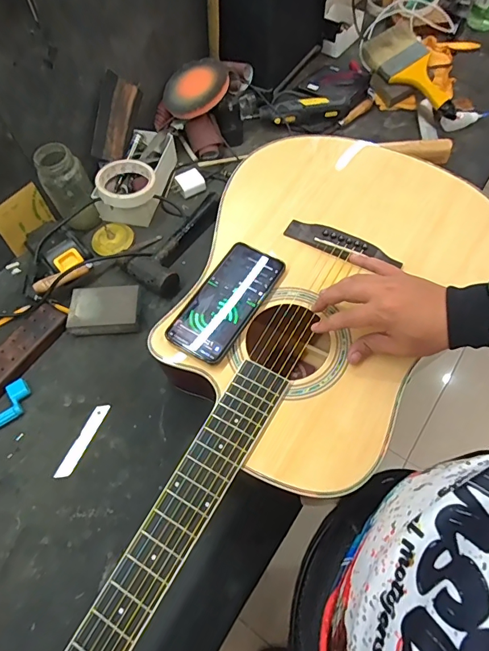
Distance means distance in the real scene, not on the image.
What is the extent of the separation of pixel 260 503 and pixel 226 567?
0.259 feet

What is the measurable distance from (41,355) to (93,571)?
302mm

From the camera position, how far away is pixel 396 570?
0.269m

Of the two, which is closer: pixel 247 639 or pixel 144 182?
pixel 144 182

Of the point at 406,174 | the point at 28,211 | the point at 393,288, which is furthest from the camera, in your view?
the point at 28,211

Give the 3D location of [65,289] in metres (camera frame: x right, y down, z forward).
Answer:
(-0.290, -0.058, 0.681)

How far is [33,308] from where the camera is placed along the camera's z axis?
0.656 m

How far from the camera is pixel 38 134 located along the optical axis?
0.646 meters

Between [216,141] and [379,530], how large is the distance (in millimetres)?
698

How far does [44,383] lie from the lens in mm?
601

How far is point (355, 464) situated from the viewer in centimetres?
42.3

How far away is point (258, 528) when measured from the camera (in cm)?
50.3

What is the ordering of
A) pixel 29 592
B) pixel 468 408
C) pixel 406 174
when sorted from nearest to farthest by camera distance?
pixel 29 592, pixel 406 174, pixel 468 408

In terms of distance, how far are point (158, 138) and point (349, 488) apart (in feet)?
2.188

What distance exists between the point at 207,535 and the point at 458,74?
993mm

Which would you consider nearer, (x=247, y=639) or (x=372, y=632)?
(x=372, y=632)

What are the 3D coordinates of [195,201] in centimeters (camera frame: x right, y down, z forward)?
(-8.7, -22.2, 75.5)

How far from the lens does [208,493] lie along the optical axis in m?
0.413

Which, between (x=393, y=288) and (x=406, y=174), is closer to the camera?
(x=393, y=288)

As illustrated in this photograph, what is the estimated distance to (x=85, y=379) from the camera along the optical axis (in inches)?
23.65

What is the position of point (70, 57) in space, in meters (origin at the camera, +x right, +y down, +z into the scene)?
(-0.259, -0.401, 0.629)

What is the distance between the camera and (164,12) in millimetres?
732

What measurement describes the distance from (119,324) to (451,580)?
0.503 meters
